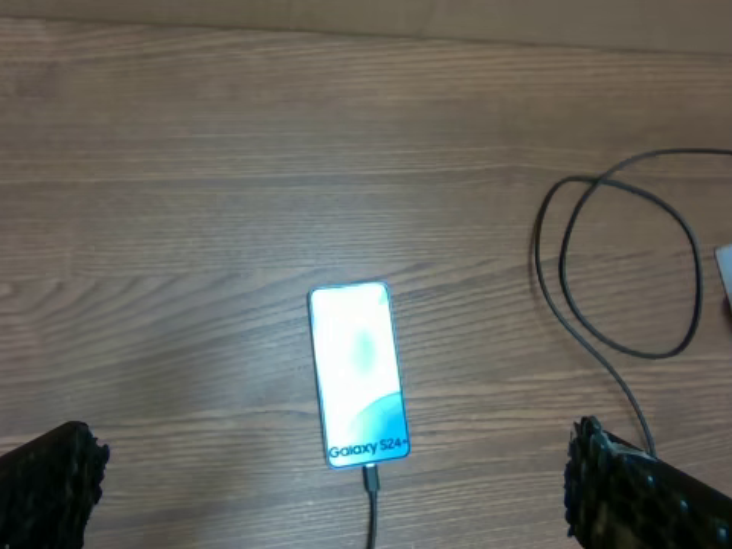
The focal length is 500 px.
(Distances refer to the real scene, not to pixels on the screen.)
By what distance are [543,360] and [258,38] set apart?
0.436 m

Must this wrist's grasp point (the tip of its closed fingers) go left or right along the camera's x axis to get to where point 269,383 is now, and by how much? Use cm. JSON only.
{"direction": "left", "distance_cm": 7.9}

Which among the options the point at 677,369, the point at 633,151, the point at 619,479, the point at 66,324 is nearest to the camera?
the point at 619,479

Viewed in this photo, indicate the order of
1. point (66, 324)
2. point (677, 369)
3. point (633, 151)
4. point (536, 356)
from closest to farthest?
point (66, 324) < point (536, 356) < point (677, 369) < point (633, 151)

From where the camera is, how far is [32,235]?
0.407 metres

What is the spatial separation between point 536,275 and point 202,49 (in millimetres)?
408

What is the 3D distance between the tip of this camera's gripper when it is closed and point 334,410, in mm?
348

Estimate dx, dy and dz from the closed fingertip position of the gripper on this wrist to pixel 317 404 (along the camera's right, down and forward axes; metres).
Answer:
(-0.037, 0.082, 0.342)

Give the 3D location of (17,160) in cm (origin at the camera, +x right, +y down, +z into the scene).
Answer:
(-30.7, -10.0, 41.7)

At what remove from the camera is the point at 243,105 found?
48.1cm

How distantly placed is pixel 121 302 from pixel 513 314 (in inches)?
14.53

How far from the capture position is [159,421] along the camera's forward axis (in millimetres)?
401

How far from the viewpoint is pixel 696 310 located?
56.3 cm

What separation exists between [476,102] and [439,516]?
42.2 centimetres

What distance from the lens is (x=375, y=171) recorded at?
1.648ft

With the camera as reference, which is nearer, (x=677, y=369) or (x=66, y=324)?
(x=66, y=324)

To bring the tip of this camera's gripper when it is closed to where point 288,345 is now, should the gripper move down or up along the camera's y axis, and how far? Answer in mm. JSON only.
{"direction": "down", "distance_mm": 30}

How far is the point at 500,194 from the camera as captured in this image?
0.534 m

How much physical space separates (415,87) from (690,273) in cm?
37.2

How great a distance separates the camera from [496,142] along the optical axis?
0.547m

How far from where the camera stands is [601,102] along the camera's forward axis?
59.7 cm

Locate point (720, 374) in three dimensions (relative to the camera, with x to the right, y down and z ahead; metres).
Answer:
(0.385, 0.109, 0.554)

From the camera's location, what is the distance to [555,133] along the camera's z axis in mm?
570

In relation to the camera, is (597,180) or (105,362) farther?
(597,180)

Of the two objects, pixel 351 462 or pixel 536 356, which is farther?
pixel 536 356

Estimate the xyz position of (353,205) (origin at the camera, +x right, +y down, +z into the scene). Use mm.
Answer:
(-13, -68, 488)

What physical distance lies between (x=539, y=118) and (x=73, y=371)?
1.754 ft
